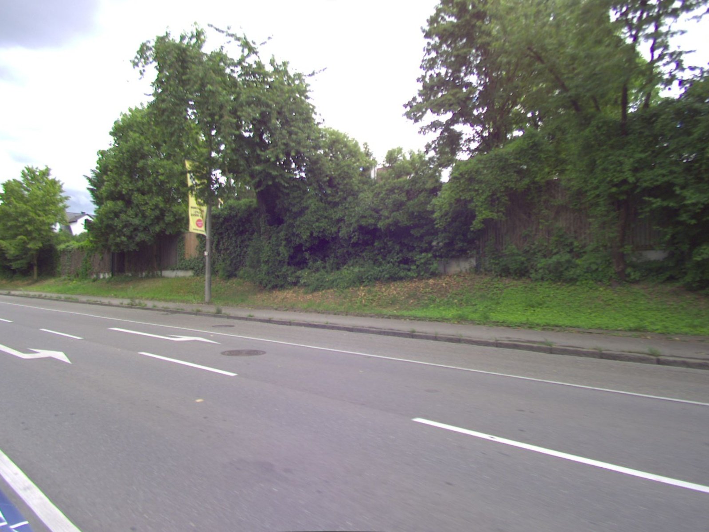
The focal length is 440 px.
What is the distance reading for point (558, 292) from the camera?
1367 cm

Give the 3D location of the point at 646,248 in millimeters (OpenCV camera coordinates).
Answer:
(8718, -497, 13638)

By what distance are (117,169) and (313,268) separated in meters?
17.4

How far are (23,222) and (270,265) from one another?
3611cm

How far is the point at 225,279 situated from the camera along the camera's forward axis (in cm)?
2549

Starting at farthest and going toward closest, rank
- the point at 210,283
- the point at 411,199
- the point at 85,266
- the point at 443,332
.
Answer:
the point at 85,266 → the point at 210,283 → the point at 411,199 → the point at 443,332

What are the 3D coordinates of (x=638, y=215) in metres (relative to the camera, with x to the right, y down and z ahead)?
(8.52, -1.49, 13.72)

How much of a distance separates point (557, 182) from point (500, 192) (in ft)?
7.15

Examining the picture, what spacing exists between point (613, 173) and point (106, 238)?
33.0 metres

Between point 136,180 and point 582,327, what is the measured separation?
28.6m

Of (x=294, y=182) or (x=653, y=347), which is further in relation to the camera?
(x=294, y=182)

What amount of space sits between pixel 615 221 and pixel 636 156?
2.62 meters

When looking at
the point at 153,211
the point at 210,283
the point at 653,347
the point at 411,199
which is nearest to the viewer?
the point at 653,347

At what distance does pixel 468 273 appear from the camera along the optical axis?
656 inches

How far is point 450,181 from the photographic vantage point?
17759mm

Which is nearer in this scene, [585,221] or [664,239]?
[664,239]

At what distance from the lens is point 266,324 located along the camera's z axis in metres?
13.7

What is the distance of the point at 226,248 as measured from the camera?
26.5 metres

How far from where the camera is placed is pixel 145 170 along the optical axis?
29.4 m

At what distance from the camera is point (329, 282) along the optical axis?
63.8ft

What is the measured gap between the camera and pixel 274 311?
679 inches

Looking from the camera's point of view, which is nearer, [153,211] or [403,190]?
[403,190]

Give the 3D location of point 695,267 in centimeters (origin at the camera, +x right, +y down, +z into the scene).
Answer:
(953, 5, 1285)
